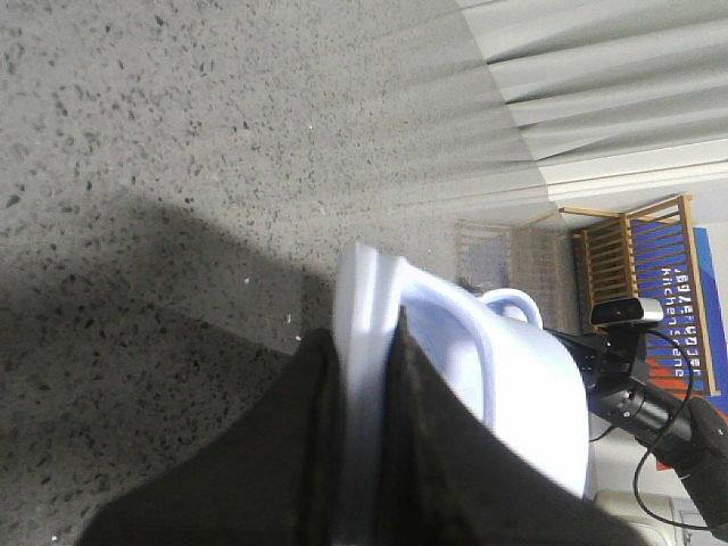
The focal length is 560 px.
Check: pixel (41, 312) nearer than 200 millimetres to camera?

Yes

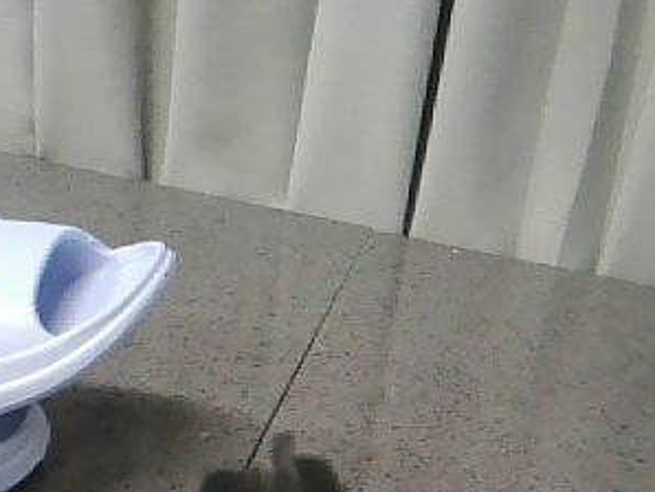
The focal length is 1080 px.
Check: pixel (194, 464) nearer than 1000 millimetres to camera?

Yes

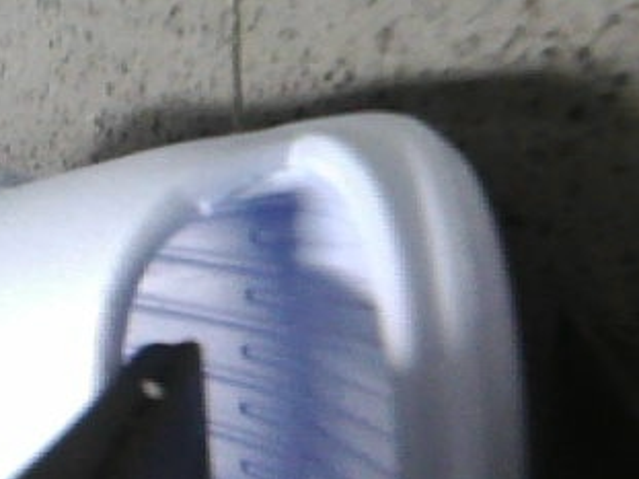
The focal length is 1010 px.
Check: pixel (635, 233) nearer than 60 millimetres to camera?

No

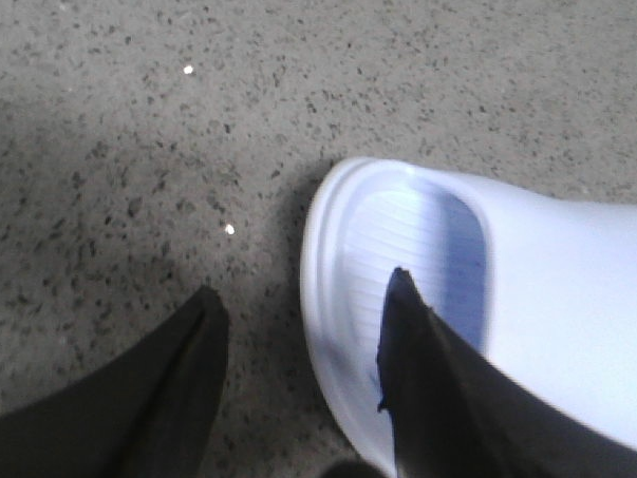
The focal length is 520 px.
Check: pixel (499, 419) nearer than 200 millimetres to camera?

Yes

